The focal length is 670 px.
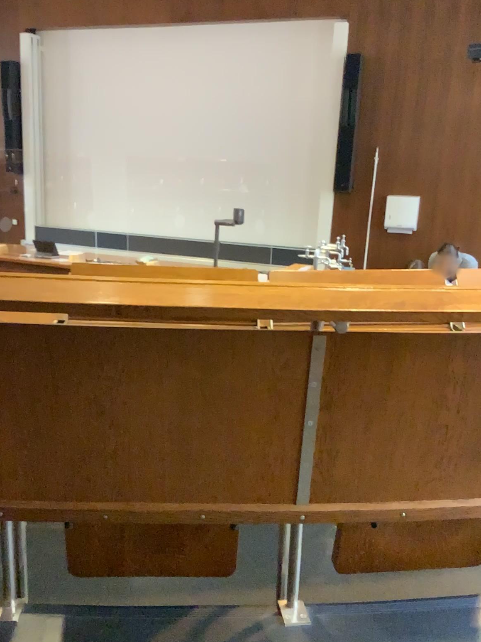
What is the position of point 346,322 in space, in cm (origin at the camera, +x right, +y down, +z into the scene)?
(19, 0, 123)

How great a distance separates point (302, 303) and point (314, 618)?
2.55 ft

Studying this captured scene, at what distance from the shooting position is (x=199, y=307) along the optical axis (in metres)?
1.18

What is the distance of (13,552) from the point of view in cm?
163

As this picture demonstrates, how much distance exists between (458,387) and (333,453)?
0.99 feet

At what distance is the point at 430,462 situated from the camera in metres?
1.50

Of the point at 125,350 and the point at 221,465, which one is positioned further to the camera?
the point at 221,465

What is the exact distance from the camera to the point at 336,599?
171cm

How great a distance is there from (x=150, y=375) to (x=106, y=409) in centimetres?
12

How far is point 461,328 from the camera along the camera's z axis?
4.10 feet

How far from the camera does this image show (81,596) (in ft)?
5.69

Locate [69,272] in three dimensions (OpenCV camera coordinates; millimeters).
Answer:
(-309, -87, 1192)

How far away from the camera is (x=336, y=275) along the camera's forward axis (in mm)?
1315

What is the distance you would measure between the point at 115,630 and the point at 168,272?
80 cm

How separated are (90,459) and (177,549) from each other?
1.21 ft

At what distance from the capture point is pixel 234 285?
123cm

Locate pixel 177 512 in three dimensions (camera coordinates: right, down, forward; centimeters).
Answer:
(-14, 42, 144)

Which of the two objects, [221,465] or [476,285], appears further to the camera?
[221,465]

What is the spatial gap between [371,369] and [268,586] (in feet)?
2.97

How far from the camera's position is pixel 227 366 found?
135cm
